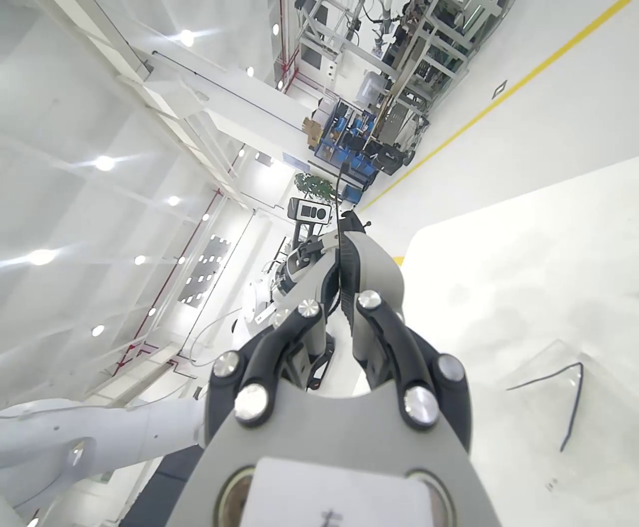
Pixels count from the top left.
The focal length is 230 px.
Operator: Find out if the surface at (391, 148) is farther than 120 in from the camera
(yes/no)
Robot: Yes
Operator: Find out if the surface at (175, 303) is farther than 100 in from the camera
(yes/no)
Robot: Yes
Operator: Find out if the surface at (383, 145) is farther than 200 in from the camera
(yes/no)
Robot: No
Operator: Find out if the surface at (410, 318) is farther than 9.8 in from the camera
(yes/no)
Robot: Yes
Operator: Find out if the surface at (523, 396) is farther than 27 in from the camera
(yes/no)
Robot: No
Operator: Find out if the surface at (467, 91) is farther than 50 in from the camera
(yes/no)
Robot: Yes
